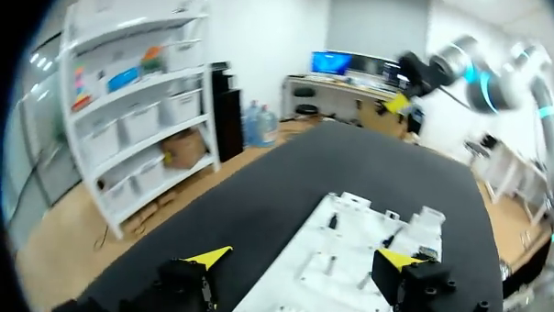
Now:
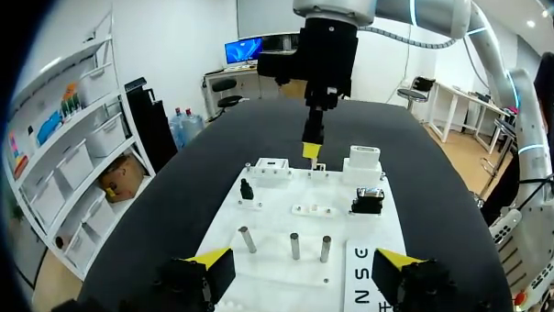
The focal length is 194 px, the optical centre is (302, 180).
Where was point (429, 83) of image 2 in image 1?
[495, 143]
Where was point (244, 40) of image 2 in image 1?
[331, 53]
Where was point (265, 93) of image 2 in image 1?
[340, 109]
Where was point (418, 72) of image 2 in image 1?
[488, 128]
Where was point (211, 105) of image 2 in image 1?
[286, 107]
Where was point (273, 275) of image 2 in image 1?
[339, 297]
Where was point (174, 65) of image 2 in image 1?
[259, 59]
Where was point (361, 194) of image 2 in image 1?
[421, 251]
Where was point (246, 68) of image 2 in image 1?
[329, 81]
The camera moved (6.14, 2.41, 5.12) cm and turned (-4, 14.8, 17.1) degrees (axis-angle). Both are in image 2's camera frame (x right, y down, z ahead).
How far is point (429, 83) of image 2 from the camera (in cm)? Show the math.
Same point in image 1: (495, 143)
Lens distortion: too large to triangulate
Depth ≈ 146.4 cm
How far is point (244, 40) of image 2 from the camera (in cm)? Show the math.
Same point in image 1: (331, 53)
Lens distortion: too large to triangulate
Depth ≈ 226.6 cm
